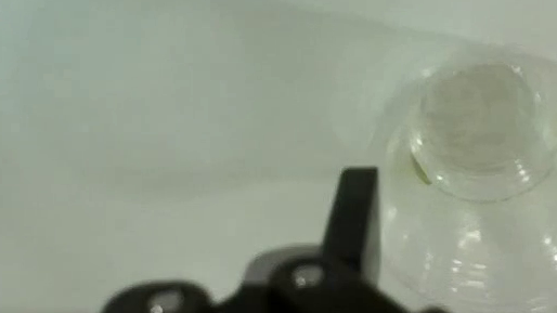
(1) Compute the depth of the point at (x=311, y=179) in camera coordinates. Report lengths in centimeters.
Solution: That's 34.1 centimeters.
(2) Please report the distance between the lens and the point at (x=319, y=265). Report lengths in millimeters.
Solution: 120 millimeters, roughly.
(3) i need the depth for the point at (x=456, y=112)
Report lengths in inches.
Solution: Estimated at 12.7 inches.
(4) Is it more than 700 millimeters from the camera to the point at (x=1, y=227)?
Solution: No
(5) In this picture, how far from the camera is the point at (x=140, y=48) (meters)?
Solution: Approximately 0.326 meters.
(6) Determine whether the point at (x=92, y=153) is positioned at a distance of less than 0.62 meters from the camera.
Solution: Yes
